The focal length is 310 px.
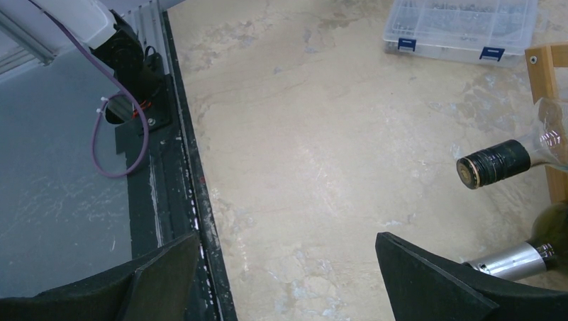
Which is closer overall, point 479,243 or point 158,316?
point 158,316

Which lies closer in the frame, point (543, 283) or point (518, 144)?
point (518, 144)

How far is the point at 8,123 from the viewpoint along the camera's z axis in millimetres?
700

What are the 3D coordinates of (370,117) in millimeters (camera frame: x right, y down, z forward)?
(134, -66, 472)

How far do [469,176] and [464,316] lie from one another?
0.209 m

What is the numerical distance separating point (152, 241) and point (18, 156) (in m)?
0.410

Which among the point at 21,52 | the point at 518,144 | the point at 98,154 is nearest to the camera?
the point at 518,144

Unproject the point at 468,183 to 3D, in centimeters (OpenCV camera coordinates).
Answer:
(15.7, 1.9, 25.6)

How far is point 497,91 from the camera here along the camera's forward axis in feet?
1.432

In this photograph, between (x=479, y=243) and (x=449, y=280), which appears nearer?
(x=449, y=280)

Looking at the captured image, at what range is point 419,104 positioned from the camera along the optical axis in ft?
1.510

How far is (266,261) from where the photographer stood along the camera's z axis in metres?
0.419

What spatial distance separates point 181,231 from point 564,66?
48.9 cm

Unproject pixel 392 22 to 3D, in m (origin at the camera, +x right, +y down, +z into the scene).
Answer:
(0.176, -0.224, 0.493)

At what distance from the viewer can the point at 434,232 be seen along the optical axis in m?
0.378

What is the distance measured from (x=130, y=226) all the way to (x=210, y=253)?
0.490 ft

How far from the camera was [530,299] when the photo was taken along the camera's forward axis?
0.174 ft

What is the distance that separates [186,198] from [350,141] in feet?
0.894

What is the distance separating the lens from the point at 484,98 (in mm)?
437

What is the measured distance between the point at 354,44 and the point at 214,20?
0.325 m

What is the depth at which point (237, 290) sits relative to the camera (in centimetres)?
41.3

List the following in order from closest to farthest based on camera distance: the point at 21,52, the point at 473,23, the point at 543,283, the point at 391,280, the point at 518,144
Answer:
the point at 391,280
the point at 518,144
the point at 543,283
the point at 473,23
the point at 21,52

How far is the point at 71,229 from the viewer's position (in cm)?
52.2
